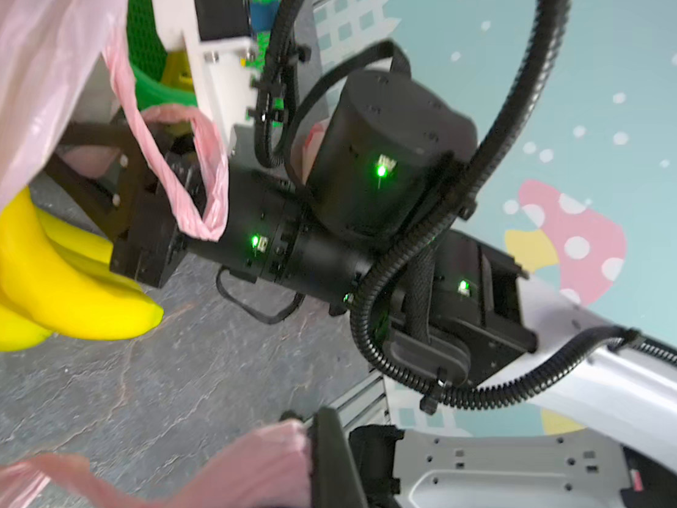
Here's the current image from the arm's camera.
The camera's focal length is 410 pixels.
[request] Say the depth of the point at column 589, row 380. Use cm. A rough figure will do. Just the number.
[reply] 22
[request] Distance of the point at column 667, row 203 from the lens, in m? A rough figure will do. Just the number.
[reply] 0.61
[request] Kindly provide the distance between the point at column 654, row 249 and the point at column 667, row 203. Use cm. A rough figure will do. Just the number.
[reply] 6
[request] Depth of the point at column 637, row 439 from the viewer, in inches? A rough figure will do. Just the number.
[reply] 10
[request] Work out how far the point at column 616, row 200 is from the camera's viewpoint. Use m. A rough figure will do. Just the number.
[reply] 0.64
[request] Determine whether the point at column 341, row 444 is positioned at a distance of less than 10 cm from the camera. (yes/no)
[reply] Yes.
